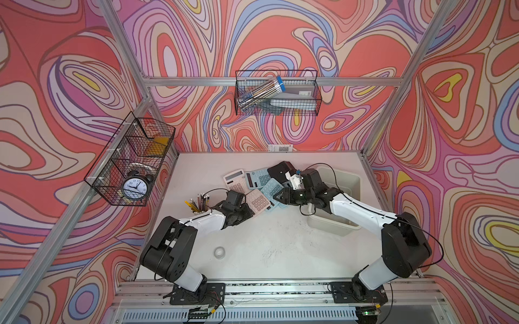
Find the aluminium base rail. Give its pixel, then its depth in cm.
(297, 302), 74.1 cm
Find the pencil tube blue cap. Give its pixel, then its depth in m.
(275, 87), 0.791 m
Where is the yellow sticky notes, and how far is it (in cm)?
(157, 148), 80.4 cm
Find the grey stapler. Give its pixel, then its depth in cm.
(289, 101), 89.5 cm
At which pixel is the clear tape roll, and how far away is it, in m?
(219, 253), 0.845 m
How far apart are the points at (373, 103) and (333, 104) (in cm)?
20.7
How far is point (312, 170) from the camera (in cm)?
70.5
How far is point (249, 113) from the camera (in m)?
1.069
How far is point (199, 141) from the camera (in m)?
1.204
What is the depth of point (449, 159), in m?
0.700
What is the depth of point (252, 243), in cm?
87.5
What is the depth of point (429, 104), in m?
0.789
